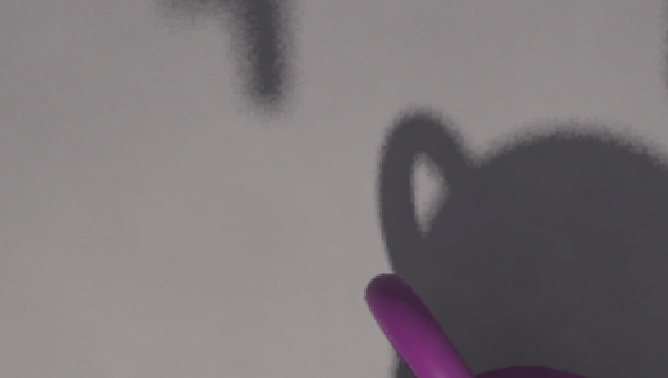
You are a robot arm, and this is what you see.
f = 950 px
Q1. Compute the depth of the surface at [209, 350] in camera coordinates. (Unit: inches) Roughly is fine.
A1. 10 inches

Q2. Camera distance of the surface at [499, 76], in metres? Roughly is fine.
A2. 0.27 metres

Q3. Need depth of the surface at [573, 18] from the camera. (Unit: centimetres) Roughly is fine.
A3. 27 centimetres

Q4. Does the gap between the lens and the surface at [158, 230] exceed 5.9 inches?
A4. Yes

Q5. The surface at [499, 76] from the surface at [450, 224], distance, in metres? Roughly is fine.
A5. 0.04 metres

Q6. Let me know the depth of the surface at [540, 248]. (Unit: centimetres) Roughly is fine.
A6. 27 centimetres

